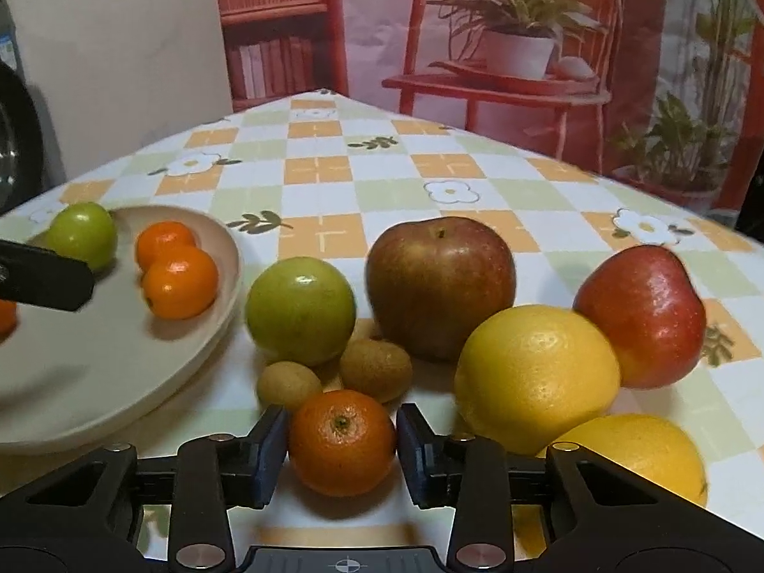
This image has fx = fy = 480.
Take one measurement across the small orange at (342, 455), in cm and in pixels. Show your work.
True size ~ 3.3 cm
Opposite edges: (342, 389), (342, 497)
Size in pixels = 497 - 389 = 108 px
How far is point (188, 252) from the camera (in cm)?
22.9
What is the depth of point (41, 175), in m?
1.024
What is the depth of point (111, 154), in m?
1.152
